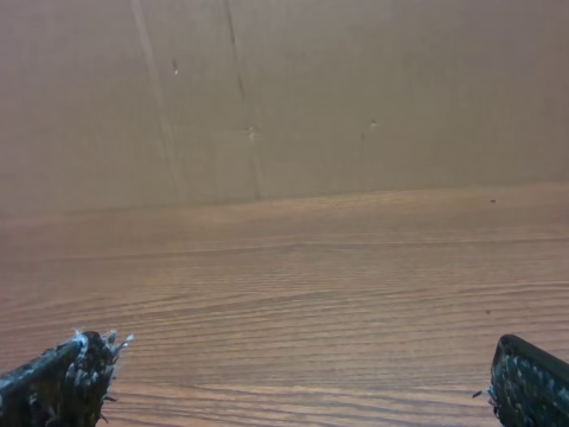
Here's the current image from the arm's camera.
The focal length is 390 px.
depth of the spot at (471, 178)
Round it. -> I'd estimate 58 centimetres.
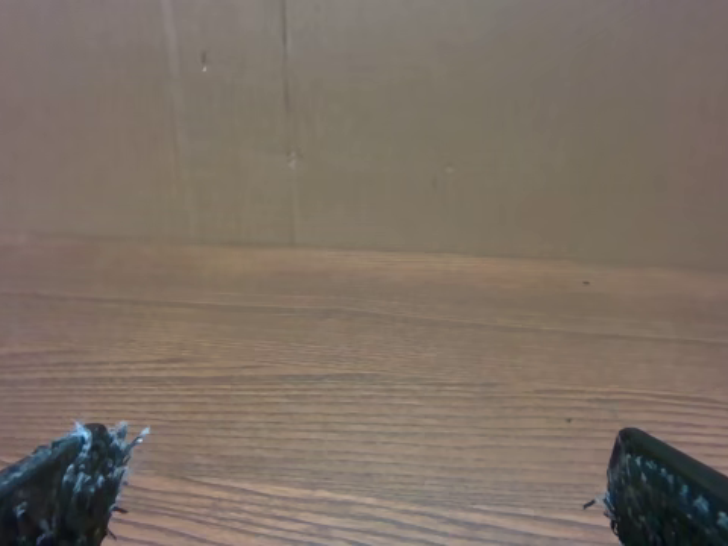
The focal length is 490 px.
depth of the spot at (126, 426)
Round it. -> I'd estimate 36 centimetres.
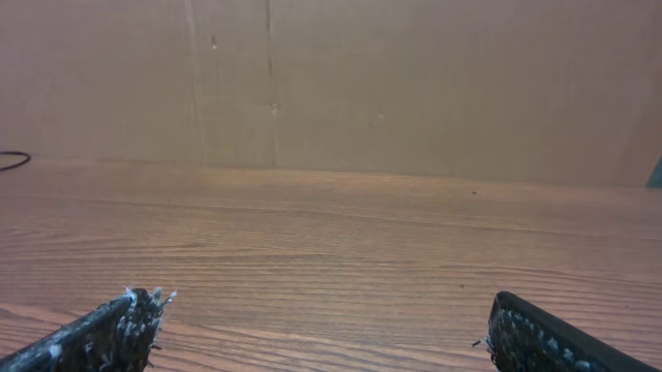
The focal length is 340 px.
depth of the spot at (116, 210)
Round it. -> I'd estimate 50 centimetres.
